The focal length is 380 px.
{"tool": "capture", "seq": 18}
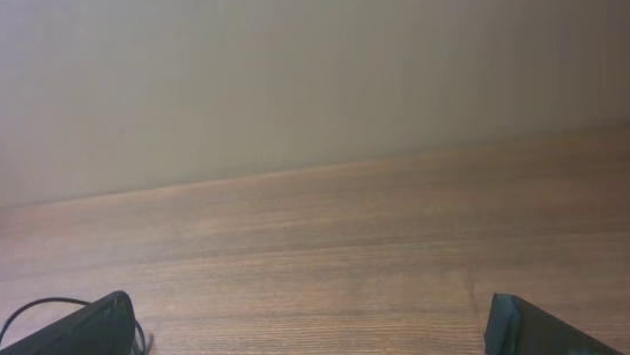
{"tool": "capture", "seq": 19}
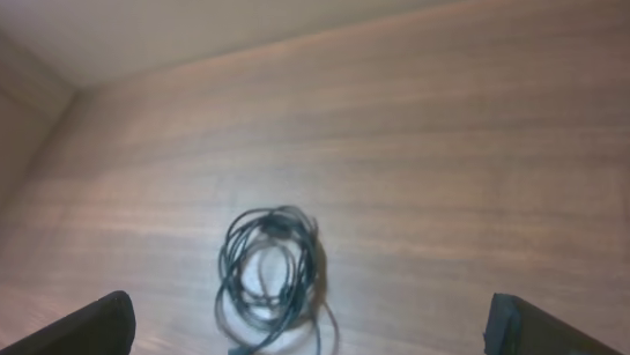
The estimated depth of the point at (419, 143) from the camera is 44.4 centimetres.
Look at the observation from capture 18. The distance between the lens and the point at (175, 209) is 60.2 centimetres.
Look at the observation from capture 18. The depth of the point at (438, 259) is 37.5 centimetres.
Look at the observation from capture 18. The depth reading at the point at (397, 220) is 45.0 centimetres.
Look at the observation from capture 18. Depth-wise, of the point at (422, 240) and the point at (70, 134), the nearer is the point at (422, 240).
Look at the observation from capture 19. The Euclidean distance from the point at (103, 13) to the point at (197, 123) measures 31.0 centimetres.
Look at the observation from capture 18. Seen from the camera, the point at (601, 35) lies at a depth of 50.9 centimetres.
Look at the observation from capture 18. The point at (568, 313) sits 29.0 centimetres from the camera.
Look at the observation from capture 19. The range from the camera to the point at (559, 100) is 39.5 centimetres.
